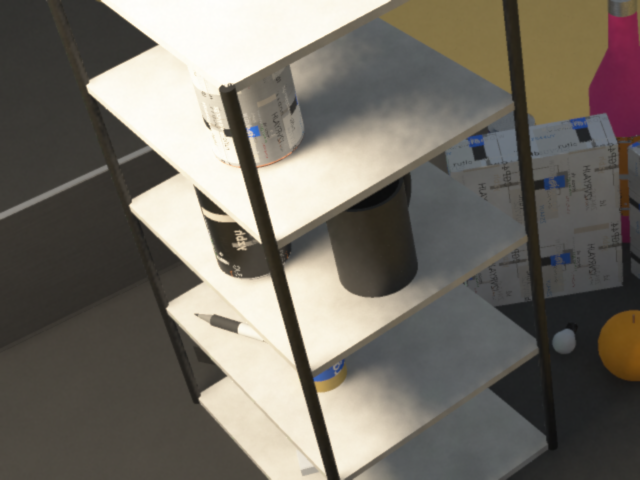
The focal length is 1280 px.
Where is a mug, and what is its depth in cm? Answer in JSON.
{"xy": [376, 242], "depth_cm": 101.2}
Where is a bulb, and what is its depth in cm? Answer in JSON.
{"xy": [565, 339], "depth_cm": 133.0}
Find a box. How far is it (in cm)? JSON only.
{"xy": [562, 206], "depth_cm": 132.7}
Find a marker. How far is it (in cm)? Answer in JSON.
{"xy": [230, 325], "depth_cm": 124.2}
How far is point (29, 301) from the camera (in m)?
1.465
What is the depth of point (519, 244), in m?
1.076
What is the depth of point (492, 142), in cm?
131.6
